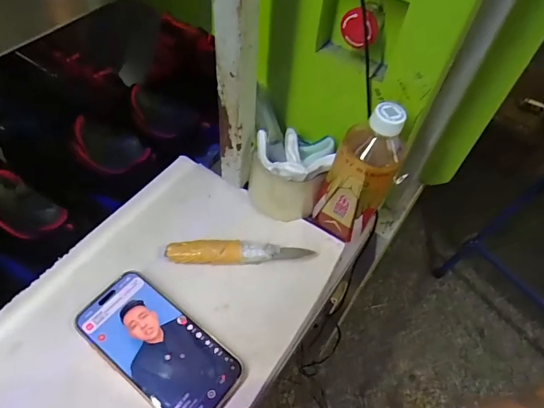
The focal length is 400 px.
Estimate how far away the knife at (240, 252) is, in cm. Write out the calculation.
Edge pixels: (164, 252), (315, 252)
True size across the line of sight ≈ 17.3 cm
Apparent size = 315 - 164 = 151 px
Distance = focal length · true size / apparent size = 400 · 17.3 / 151 = 45.8 cm
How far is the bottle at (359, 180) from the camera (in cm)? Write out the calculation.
Edge pixels: (394, 102), (332, 235)
True size across the line of sight ≈ 16.3 cm
Apparent size = √((394 - 332)² + (235 - 102)²) = 147 px
Distance = focal length · true size / apparent size = 400 · 16.3 / 147 = 44.4 cm
